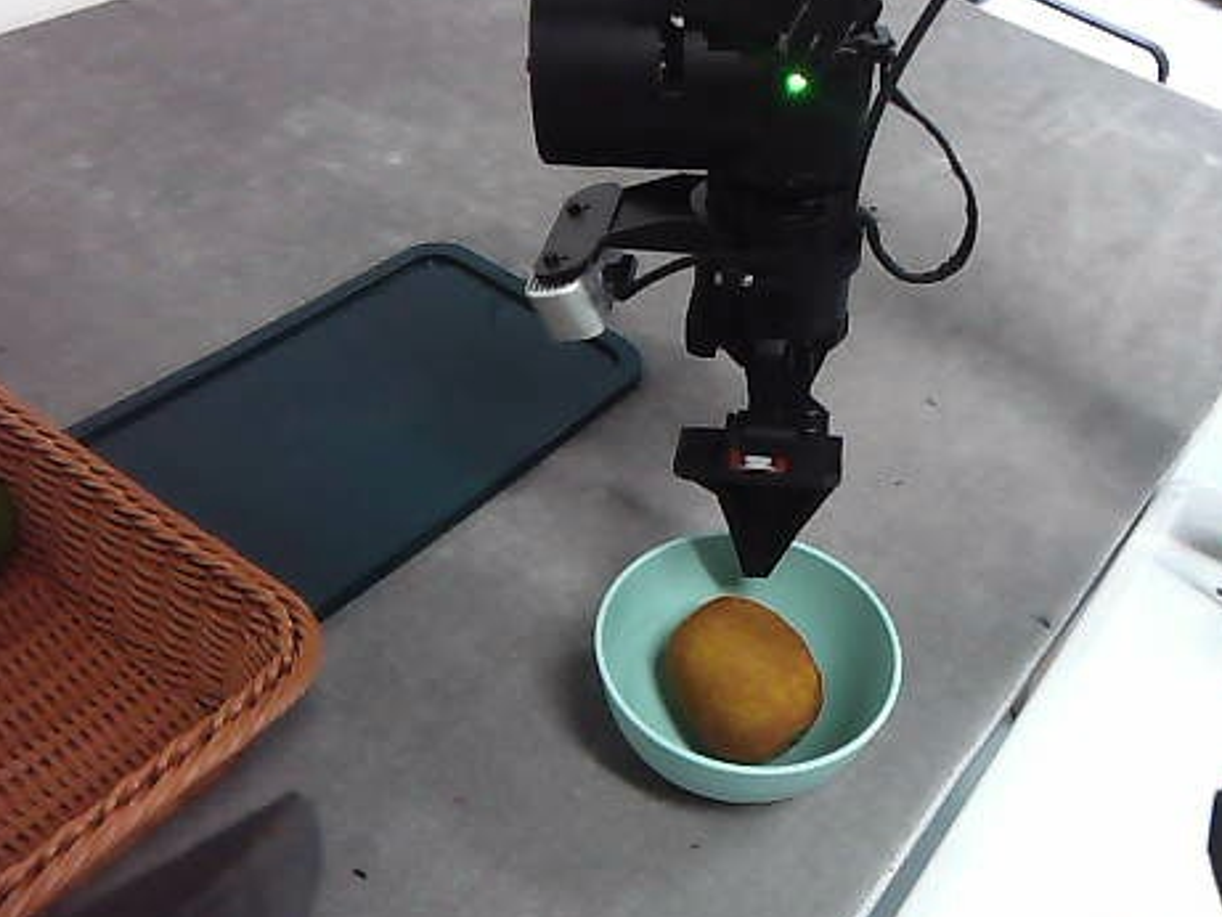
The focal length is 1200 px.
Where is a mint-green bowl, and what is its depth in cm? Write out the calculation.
Location: (846, 629)
Edge pixels: (600, 669), (899, 669)
Apparent span = 899 - 600 = 299 px
Physical span ≈ 11.7 cm
Depth = focal length · physical span / apparent span = 1200 · 11.7 / 299 = 47.0 cm
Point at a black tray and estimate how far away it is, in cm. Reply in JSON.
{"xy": [340, 435], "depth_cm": 58.0}
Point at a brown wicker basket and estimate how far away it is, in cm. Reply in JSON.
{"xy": [128, 650], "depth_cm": 47.0}
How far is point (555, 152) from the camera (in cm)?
40.4
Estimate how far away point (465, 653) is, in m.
0.507
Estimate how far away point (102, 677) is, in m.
0.462
